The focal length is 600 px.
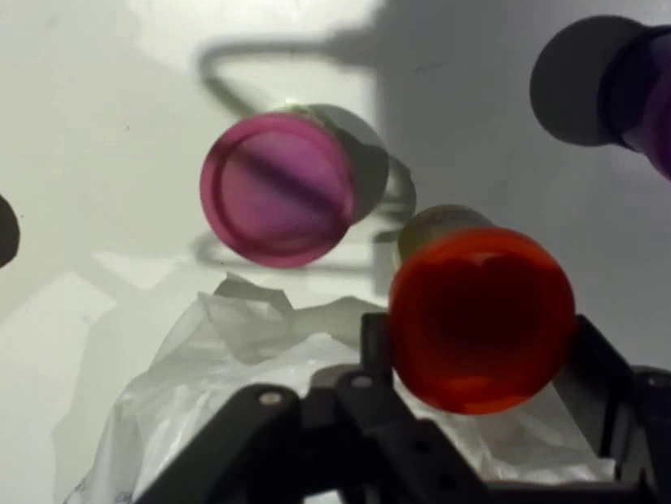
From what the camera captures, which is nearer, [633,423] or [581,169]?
[633,423]

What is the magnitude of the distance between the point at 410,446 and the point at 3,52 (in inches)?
8.88

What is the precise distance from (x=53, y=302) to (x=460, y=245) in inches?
8.22

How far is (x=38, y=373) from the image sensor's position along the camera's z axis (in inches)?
11.81

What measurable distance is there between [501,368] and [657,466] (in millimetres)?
68

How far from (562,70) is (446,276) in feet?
0.383

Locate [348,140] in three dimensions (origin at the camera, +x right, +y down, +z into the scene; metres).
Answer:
(0.006, -0.045, 0.242)

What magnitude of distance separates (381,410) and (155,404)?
17.5 cm

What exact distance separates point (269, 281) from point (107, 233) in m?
0.073

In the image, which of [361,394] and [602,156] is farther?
[602,156]

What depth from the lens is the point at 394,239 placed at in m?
0.258

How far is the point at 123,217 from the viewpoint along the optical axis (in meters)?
0.262

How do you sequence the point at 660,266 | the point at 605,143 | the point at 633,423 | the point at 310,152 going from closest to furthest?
1. the point at 633,423
2. the point at 310,152
3. the point at 605,143
4. the point at 660,266

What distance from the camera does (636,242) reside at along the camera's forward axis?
0.251 meters

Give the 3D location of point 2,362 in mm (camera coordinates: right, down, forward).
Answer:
(-161, 54, 298)

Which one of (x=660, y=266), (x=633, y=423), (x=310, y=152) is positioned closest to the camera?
(x=633, y=423)

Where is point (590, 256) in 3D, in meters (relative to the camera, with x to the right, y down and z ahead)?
(0.111, 0.002, 0.255)

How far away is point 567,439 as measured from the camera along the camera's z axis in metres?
0.228

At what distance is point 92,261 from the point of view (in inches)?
10.70

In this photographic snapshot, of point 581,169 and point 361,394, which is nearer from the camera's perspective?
point 361,394

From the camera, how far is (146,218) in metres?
0.261

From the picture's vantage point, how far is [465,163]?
0.242 m

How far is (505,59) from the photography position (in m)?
0.224
